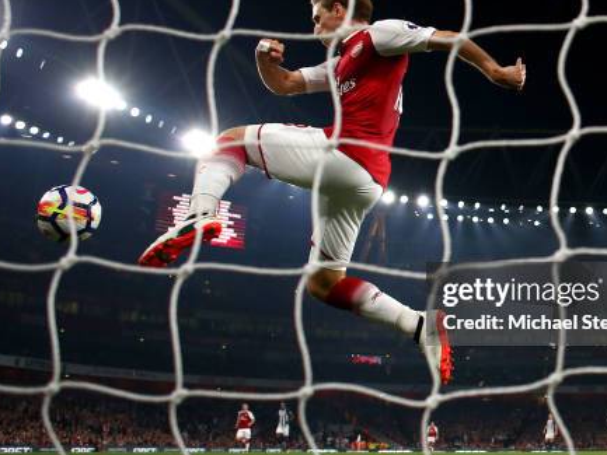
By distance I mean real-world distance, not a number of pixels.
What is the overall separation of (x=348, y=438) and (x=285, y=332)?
5.05 meters

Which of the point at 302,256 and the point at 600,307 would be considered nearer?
the point at 600,307

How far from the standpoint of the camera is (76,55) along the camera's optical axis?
57.6 feet

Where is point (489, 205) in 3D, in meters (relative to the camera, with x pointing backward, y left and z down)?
(-26.46, -5.95, -0.71)

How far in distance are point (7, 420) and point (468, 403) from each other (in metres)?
17.1

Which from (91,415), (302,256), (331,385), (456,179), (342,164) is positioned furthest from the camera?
(302,256)

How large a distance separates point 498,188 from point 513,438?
37.8ft

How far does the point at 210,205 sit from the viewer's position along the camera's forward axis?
140 inches

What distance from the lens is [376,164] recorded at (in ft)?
11.7

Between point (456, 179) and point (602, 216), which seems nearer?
point (456, 179)

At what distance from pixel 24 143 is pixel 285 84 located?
148cm

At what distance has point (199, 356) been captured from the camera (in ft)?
104

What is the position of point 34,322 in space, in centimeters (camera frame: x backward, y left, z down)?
(-2749, 862, 305)

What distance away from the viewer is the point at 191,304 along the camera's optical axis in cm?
3208

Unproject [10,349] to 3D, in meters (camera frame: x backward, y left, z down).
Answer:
(-26.36, 8.98, 3.74)

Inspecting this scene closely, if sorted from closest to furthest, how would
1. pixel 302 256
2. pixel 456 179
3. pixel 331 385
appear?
pixel 331 385, pixel 456 179, pixel 302 256

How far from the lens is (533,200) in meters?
22.8

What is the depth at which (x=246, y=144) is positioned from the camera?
3606 millimetres

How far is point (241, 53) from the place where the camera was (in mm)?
17508

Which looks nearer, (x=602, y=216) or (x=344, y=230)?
(x=344, y=230)

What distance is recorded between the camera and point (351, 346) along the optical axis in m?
33.1

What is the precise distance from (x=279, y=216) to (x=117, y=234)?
633 cm

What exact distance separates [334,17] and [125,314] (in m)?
27.6
